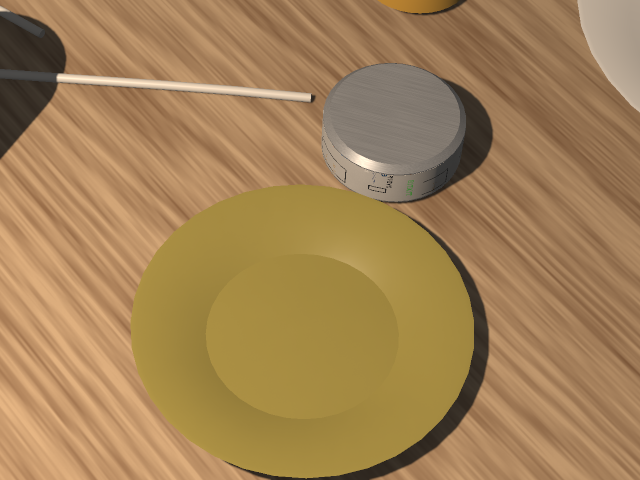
Let me know the depth of the plate at column 302, row 331. [metres]

0.878 m

Can I get the width of the can, in metres?

0.084 m

Depth reading at the can, in metres?

0.922 m

